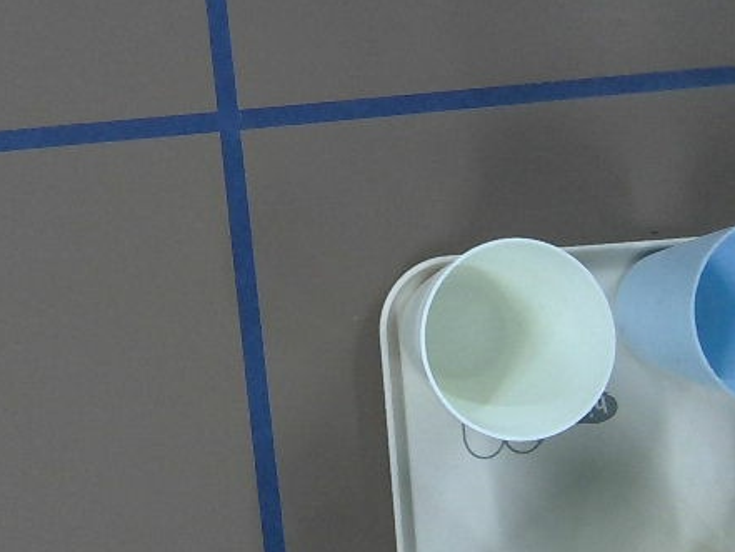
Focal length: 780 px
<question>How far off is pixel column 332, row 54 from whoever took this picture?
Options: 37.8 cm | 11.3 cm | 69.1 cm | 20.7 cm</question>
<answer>37.8 cm</answer>
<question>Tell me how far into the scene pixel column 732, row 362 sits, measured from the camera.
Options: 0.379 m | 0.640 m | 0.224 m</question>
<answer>0.379 m</answer>
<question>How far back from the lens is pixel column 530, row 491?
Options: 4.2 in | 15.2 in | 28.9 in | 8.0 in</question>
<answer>15.2 in</answer>
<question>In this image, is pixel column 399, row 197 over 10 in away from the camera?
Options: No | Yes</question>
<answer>Yes</answer>
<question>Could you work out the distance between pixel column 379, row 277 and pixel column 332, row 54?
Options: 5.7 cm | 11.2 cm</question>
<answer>11.2 cm</answer>
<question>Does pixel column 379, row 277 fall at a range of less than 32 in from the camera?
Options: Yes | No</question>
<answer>Yes</answer>
